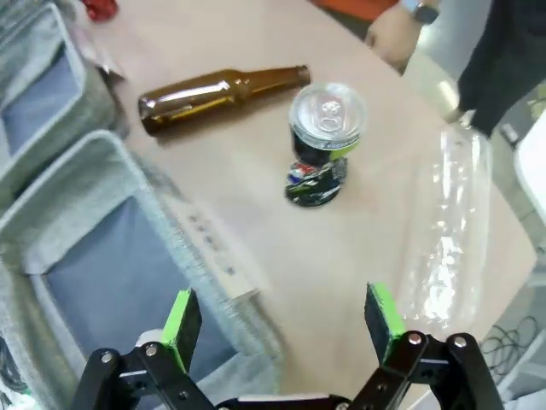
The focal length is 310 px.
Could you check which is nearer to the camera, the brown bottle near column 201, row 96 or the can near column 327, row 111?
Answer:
The can.
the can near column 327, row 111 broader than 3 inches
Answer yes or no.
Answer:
No.
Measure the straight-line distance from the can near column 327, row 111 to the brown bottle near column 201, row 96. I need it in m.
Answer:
0.160 meters.
